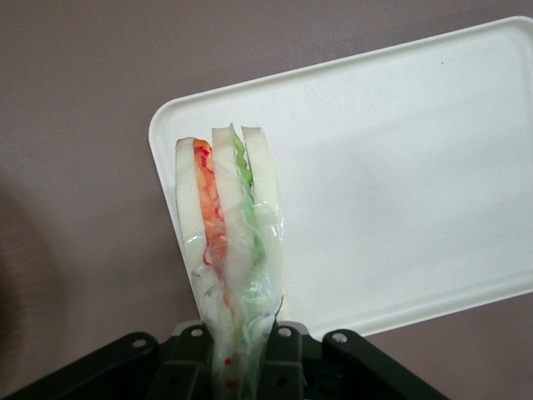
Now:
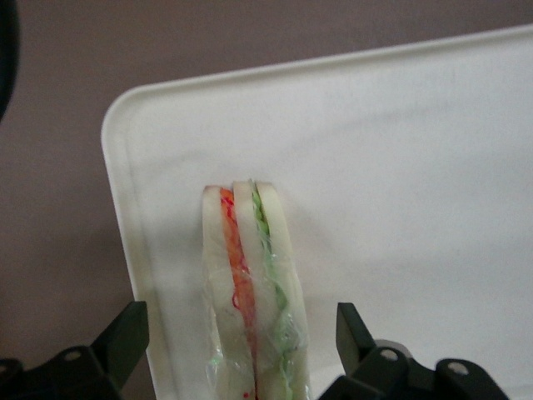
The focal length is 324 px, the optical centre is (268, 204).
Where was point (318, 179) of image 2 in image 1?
[305, 153]
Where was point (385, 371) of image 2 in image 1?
on the gripper
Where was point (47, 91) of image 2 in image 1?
[104, 108]
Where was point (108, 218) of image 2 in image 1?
[156, 197]
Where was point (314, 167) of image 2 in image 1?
[301, 145]
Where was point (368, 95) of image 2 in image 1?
[333, 91]
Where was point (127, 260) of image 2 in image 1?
[174, 225]
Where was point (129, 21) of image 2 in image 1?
[161, 54]
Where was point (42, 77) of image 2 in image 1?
[100, 99]
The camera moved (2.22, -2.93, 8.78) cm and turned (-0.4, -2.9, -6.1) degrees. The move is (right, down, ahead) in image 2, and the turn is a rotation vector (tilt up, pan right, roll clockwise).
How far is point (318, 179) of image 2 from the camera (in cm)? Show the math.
Match in image 1: (305, 153)
Lens distortion: small
Corrected for the turn = (305, 153) rotated by (0.4, 2.9, 6.1) degrees = (327, 155)
Shift in y = 155 − 179 = -24 px
Pixels from centre = 155 − 204 = -49 px
Depth = (focal length × move down − pixels from centre × move ahead) / shift = (324 × (-2.93) − (-49) × 8.78) / (-24) = (-949.32 − (-430.22)) / (-24) = -519.1 / (-24) = 21.6 cm
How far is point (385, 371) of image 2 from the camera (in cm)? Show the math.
Match in image 1: it moves with the camera, so can't triangulate
Depth ≈ 9.8 cm
